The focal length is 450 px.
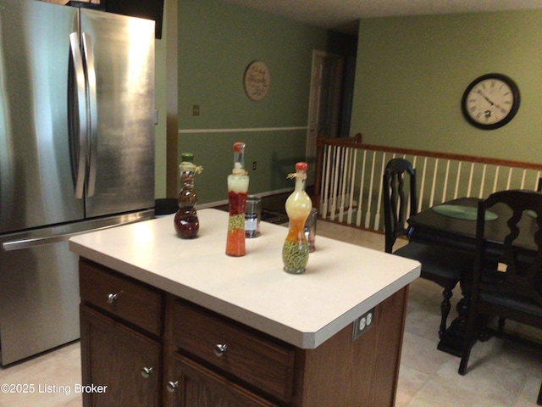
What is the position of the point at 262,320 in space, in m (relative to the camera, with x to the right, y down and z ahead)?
(-0.02, 0.27, 1.02)

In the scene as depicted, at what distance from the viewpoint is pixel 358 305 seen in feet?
3.67

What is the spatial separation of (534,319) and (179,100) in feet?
13.1

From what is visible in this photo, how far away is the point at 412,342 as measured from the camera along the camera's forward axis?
269cm

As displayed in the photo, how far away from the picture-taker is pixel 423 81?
5.35 meters

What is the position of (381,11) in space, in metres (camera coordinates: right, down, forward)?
(1.26, -2.19, 5.13)

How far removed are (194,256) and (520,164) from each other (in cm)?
345

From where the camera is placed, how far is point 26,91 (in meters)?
2.04

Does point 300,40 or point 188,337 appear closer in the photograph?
point 188,337

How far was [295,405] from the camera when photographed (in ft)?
3.41

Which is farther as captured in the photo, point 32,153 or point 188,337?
point 32,153

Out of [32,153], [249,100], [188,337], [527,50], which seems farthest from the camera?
[249,100]

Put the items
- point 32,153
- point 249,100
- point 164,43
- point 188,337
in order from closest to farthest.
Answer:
point 188,337
point 32,153
point 164,43
point 249,100

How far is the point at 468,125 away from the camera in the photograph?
16.8 ft

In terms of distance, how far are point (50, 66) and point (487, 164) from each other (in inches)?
156

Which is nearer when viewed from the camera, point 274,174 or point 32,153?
point 32,153

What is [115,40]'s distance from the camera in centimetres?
229

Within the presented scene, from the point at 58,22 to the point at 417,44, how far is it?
14.3 ft

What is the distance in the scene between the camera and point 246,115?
19.1 feet

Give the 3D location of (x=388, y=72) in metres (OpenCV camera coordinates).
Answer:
(1.46, -1.63, 5.60)

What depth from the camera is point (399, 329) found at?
4.74 feet

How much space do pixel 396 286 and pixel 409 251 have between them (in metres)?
1.66

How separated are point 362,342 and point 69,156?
1.70 m
